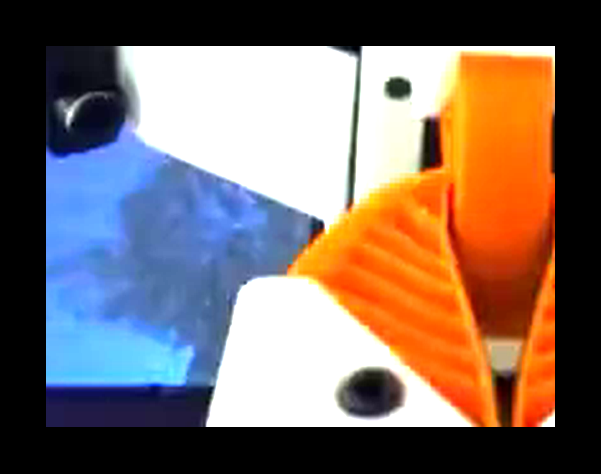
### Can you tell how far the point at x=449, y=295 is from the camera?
166 mm

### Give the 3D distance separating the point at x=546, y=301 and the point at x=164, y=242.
2411 mm

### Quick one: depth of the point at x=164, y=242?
2542 mm

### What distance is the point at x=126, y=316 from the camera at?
2476 mm

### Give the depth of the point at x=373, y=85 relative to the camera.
261 mm

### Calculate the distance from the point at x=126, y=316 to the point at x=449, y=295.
2360 mm

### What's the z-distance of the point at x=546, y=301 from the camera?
162 mm

